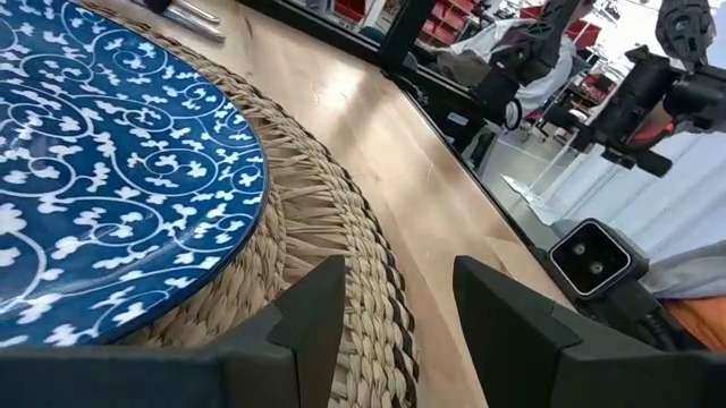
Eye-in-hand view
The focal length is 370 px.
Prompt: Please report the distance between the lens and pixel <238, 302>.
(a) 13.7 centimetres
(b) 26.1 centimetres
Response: a

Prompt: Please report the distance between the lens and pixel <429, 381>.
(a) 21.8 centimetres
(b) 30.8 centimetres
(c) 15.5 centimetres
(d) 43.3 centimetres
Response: c

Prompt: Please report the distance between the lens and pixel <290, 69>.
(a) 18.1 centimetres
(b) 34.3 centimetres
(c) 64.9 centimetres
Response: b

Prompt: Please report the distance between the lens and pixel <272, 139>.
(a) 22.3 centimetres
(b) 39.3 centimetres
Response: a

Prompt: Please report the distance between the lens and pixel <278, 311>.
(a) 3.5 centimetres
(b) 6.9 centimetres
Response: b

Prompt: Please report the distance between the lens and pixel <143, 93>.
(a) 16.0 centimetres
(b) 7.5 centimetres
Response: a

